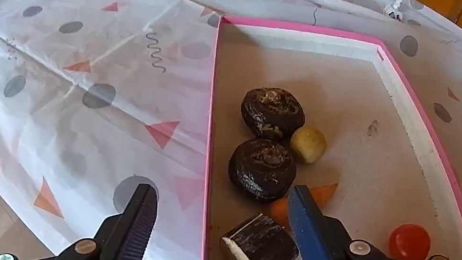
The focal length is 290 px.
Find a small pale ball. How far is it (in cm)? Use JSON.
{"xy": [308, 141], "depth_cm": 18.7}
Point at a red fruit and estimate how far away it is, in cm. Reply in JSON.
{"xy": [410, 239], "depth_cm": 14.2}
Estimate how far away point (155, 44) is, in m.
0.289
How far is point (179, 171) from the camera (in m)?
0.190
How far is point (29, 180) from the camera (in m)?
0.186
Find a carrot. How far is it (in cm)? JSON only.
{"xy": [276, 205], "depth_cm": 15.9}
